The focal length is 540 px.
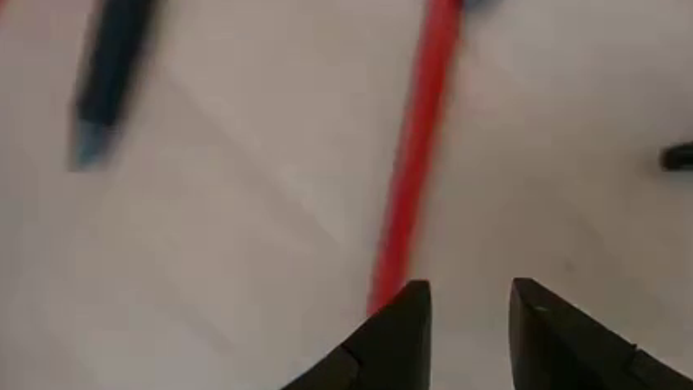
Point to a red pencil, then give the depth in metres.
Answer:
(419, 123), 0.128 metres

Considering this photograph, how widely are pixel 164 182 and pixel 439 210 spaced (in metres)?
0.08

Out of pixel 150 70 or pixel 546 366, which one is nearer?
pixel 546 366

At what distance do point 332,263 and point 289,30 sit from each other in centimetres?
6.1

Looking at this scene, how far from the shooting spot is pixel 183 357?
0.556 ft

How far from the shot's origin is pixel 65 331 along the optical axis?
0.19 metres

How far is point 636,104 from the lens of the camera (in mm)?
107

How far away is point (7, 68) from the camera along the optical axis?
7.30 inches

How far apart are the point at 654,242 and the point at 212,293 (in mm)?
120

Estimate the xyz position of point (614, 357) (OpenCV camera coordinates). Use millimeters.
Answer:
(35, 21, 65)

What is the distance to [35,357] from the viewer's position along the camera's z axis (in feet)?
0.65

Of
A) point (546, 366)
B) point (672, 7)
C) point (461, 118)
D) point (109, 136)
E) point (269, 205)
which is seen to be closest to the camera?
point (546, 366)

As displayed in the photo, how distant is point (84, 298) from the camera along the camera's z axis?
184mm

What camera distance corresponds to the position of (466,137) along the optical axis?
124 millimetres

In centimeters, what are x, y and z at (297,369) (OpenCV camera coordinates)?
(-1.3, 4.9, 15.3)

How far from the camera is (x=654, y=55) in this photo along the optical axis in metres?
0.10

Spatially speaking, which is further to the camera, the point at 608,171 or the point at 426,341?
the point at 608,171

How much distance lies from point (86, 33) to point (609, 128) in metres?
0.15
